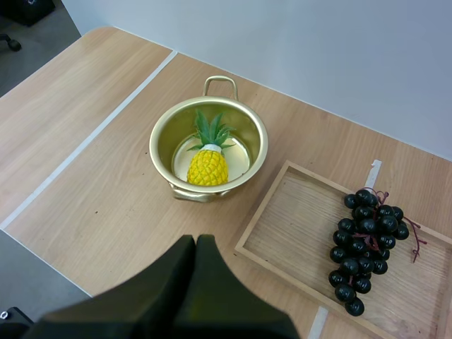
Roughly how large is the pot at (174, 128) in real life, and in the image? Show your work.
Actual size: about 16.5 cm
Edge pixels: (162, 175), (254, 111)
Apparent size = sqrt((254 - 162)^2 + (175 - 111)^2) = 112 px
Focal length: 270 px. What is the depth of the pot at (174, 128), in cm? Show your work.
Distance from the camera = focal length * actual size / apparent size = 270 * 16.5 / 112 = 39.8 cm
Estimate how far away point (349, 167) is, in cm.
44.3
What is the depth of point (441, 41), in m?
0.326
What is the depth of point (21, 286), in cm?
102.9
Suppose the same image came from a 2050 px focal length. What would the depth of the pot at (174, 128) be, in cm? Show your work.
Distance from the camera = focal length * actual size / apparent size = 2050 * 16.5 / 112 = 302.0 cm
